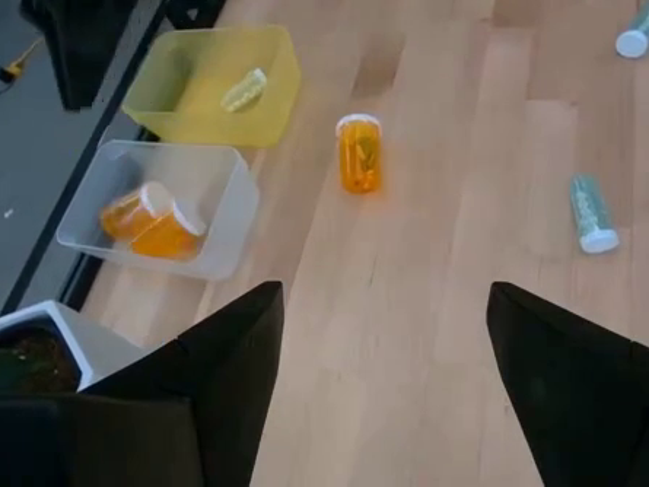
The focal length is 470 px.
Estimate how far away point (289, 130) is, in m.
0.541
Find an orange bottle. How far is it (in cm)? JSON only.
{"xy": [358, 127], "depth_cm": 46.6}
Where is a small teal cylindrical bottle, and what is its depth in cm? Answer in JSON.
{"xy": [597, 236], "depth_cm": 37.0}
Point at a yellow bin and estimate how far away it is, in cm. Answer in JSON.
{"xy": [199, 61], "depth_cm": 61.3}
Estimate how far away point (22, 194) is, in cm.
206.5
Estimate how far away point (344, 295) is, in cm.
43.0
